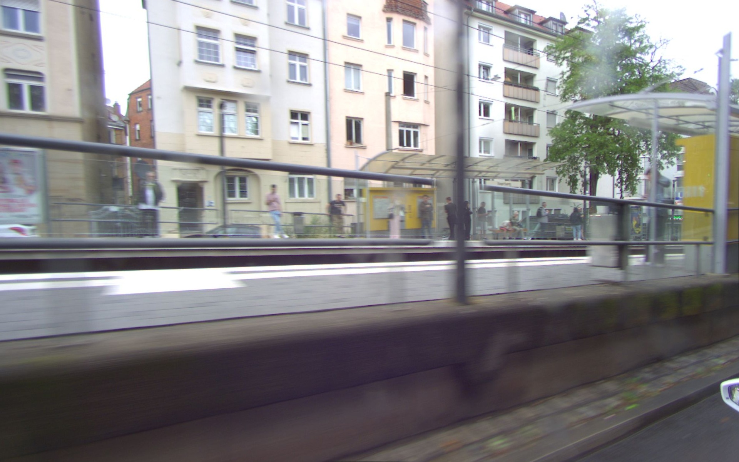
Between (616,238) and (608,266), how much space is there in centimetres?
105

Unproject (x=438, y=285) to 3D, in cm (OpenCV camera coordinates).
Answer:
(57, 43, 326)

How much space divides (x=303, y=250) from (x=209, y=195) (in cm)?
1111

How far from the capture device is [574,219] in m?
20.3

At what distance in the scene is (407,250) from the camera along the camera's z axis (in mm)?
13724

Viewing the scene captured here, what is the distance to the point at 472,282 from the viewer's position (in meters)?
3.39

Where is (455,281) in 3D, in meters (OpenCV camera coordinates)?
(0.62, 0.34, 2.83)

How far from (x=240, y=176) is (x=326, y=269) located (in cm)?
1952

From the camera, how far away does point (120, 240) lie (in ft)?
29.1

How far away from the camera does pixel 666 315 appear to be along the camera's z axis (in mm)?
4407

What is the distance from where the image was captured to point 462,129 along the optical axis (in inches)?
108

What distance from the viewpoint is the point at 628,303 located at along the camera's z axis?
3788 millimetres

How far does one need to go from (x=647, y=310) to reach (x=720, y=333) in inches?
88.4

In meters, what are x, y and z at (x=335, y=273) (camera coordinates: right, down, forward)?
(-0.35, 0.37, 3.67)

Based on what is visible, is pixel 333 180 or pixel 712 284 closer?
pixel 712 284

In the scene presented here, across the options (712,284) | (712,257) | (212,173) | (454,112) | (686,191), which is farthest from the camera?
(212,173)

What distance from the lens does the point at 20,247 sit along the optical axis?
318 inches

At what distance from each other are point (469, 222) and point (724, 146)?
5.26 m

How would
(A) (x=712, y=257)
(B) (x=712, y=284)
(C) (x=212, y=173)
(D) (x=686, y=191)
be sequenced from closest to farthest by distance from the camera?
(B) (x=712, y=284), (A) (x=712, y=257), (D) (x=686, y=191), (C) (x=212, y=173)

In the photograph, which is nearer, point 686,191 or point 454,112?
point 454,112

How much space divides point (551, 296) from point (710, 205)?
3997 mm

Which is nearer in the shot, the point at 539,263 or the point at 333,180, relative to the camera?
the point at 539,263

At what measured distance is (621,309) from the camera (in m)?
3.70
